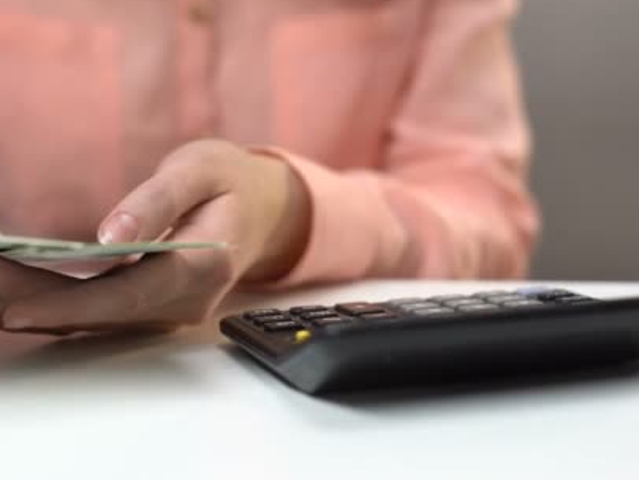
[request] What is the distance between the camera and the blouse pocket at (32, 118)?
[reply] about 960mm
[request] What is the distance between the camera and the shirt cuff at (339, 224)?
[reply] about 746mm
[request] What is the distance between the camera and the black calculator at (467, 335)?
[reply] about 476mm
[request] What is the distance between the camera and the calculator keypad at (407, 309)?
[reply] about 541mm
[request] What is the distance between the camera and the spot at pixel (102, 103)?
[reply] about 962mm
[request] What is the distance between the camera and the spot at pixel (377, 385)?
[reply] about 497mm
